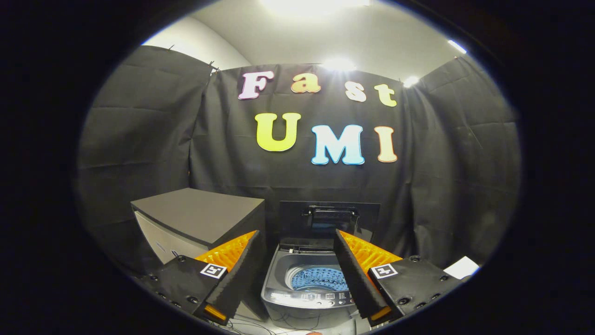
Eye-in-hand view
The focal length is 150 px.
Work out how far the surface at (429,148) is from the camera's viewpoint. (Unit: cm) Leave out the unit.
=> 85.8
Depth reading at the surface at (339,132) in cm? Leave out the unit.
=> 102.4
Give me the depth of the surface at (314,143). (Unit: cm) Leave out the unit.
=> 103.5
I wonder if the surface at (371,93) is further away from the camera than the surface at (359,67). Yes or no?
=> no
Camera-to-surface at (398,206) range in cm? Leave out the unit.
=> 101.0
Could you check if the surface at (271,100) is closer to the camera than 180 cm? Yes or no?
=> yes
